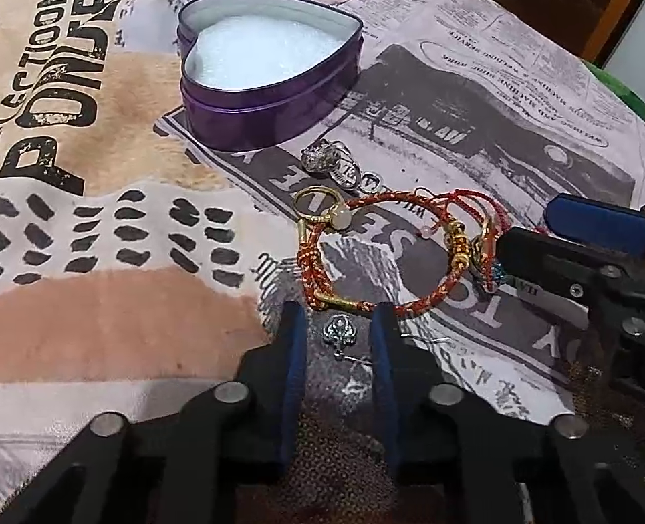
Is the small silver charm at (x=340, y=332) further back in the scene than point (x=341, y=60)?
Nope
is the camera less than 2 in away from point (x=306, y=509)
Nope
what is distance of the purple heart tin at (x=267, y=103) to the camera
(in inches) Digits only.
6.4
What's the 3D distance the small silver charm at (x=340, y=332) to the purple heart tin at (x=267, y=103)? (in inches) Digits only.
3.9
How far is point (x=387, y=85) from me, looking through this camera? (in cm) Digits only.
20.8
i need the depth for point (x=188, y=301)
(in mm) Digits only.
117
